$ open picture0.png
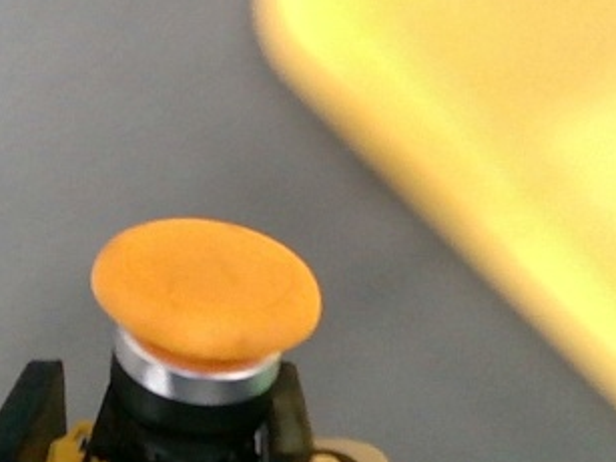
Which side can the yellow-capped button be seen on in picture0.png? Left.
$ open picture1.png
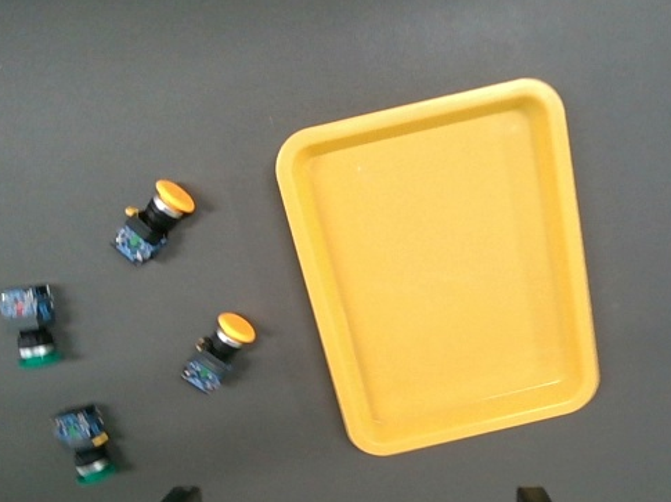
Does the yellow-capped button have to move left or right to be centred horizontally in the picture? Right.
